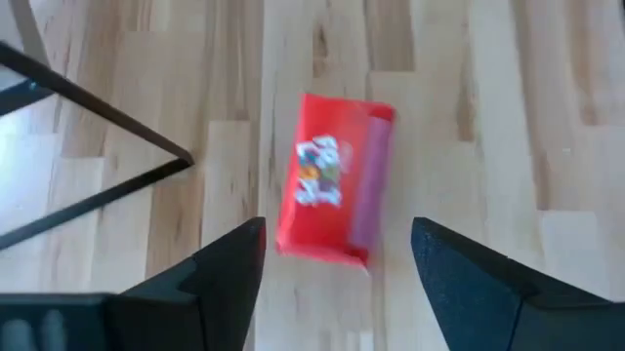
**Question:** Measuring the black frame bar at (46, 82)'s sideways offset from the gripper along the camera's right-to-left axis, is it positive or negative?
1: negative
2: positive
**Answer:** 2

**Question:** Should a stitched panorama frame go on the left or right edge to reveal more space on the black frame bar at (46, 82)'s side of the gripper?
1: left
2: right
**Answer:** 1

